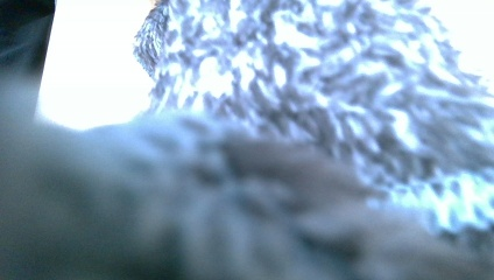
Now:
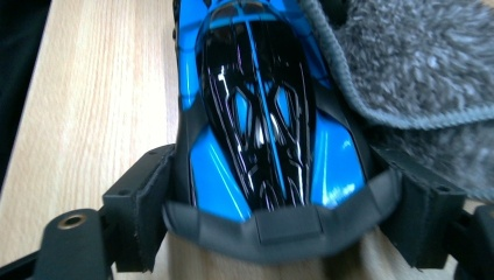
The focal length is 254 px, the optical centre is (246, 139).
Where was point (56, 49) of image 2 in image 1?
[61, 69]
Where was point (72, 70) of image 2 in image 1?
[80, 93]
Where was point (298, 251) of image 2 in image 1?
out of view
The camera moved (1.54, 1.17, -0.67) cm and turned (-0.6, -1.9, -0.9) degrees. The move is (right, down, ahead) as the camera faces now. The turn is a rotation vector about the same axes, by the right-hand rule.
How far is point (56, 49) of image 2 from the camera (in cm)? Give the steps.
In image 1: (61, 69)
Lens distortion: small
With the camera's turn undone = (61, 69) rotated by (0.6, 1.9, 0.9) degrees = (74, 65)
Disparity in x = 74 - 56 = 18 px
Pixels from centre = 74 - 246 = -172 px
Depth = (focal length · move right - pixels from centre · move ahead) / disparity = (254 · 1.54 - (-172) · (-0.67)) / 18 = (391.16 - 115.24) / 18 = 275.92 / 18 = 15.3 cm
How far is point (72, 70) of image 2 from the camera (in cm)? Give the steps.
In image 1: (80, 93)
Lens distortion: small
With the camera's turn undone = (80, 93) rotated by (0.6, 1.9, 0.9) degrees = (92, 89)
Disparity in x = 92 - 72 = 20 px
Pixels from centre = 92 - 246 = -154 px
Depth = (focal length · move right - pixels from centre · move ahead) / disparity = (254 · 1.54 - (-154) · (-0.67)) / 20 = (391.16 - 103.18) / 20 = 287.98 / 20 = 14.4 cm
